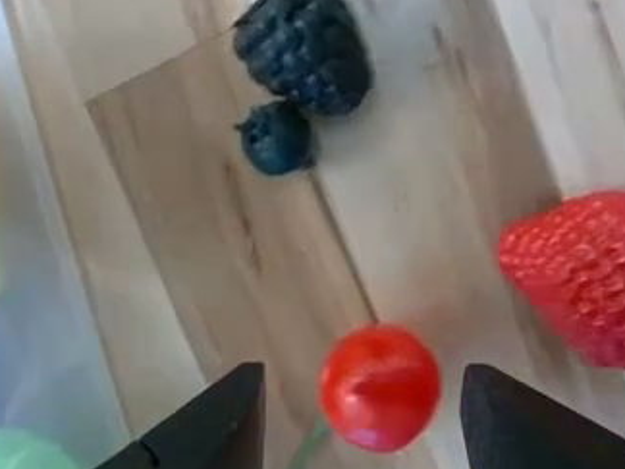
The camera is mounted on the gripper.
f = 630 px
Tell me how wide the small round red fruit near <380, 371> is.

23 millimetres

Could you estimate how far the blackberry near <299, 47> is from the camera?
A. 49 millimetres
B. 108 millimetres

B

